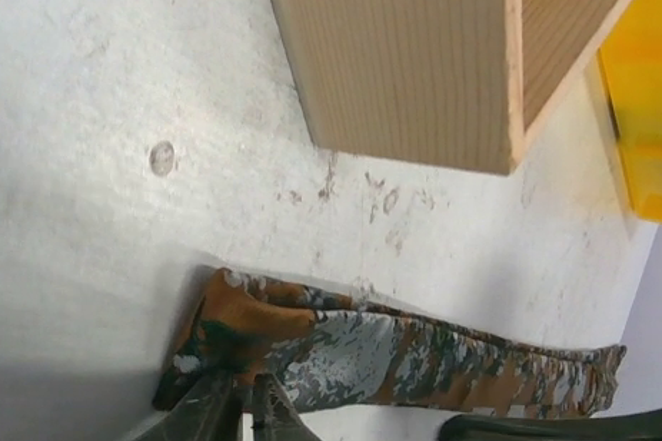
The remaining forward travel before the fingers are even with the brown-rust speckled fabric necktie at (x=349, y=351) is 25 mm.
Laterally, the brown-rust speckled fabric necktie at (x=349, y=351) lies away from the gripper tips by 30 mm to the right.
